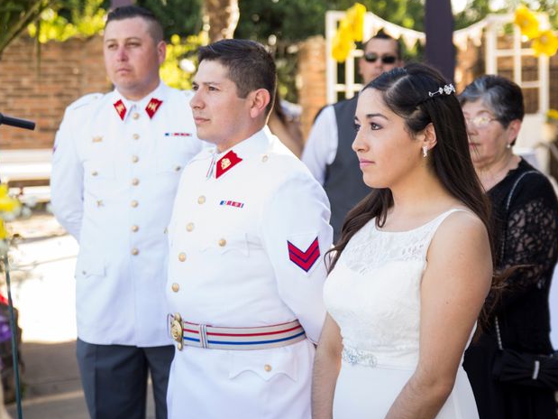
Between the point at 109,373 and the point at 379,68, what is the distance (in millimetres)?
2186

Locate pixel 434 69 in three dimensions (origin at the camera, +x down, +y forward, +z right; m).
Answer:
(-0.35, 2.39, 0.39)

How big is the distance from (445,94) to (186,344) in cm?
107

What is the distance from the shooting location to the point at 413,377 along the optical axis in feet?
7.06

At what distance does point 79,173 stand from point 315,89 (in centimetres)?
973

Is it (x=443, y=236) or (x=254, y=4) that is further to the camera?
(x=254, y=4)

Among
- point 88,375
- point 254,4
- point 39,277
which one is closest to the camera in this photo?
point 39,277

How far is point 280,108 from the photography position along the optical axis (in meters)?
5.34

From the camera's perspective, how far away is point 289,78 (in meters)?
16.9

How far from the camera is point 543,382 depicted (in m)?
3.06

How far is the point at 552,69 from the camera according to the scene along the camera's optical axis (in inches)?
617

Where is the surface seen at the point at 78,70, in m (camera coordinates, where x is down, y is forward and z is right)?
(-1.95, 13.29, -2.83)

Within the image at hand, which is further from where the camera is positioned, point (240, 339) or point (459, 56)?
point (459, 56)

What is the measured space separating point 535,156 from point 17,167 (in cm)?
866

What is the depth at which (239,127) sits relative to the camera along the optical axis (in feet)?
9.32

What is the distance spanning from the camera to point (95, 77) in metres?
12.9

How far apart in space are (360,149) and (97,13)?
538 inches

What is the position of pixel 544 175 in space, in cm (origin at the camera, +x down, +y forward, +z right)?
(-12, 331, 93)

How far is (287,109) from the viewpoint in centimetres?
583

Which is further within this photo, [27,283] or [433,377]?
[27,283]

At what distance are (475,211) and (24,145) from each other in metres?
11.6

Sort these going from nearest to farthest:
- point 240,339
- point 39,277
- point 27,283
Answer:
1. point 39,277
2. point 240,339
3. point 27,283

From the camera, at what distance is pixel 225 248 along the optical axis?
2.70m
